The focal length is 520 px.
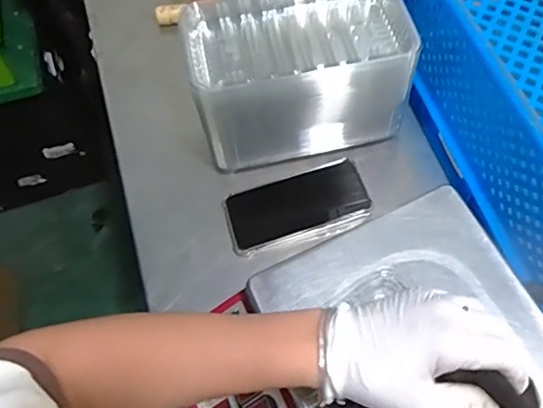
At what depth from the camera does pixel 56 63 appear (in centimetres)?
137.0

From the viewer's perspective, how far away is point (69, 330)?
14.16 inches

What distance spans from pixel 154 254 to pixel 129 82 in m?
0.234

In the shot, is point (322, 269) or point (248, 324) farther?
point (322, 269)

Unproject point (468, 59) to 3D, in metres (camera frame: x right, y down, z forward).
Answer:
(0.218, -0.159, 0.532)

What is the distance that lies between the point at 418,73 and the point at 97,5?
0.500 metres

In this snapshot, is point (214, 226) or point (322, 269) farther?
point (214, 226)

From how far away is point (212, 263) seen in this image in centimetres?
58.7

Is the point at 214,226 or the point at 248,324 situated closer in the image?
the point at 248,324

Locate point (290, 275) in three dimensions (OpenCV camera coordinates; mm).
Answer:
(20, 60, 462)

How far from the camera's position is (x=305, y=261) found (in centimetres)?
46.6

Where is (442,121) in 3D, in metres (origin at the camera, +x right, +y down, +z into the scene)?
(0.218, -0.105, 0.627)

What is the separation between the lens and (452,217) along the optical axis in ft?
1.561

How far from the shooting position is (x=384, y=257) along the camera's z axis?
46.5 centimetres

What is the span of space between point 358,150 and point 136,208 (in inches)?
10.71

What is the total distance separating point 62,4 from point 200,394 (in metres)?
1.059

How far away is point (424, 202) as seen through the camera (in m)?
0.487

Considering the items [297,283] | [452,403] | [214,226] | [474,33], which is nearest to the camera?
[452,403]

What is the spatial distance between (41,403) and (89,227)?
120.6 cm

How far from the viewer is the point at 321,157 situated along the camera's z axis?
2.075 feet

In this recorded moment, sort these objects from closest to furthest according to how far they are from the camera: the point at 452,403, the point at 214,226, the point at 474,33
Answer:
the point at 452,403 → the point at 474,33 → the point at 214,226

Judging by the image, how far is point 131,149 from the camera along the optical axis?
25.88 inches
